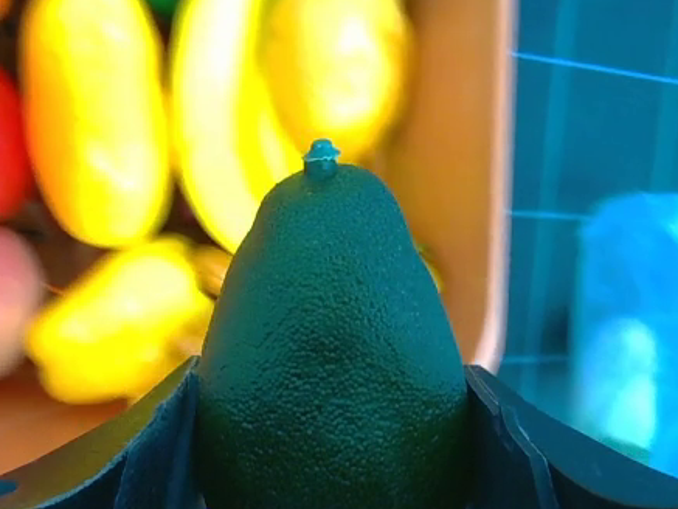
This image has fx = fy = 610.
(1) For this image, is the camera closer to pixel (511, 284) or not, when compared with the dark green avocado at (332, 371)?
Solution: No.
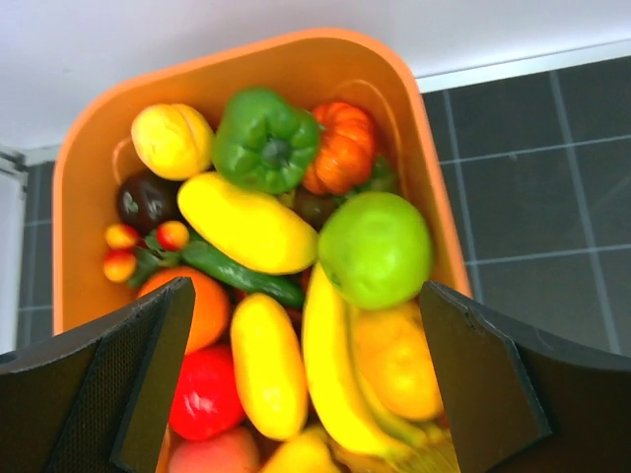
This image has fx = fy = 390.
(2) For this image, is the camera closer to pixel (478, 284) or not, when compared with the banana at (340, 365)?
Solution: No.
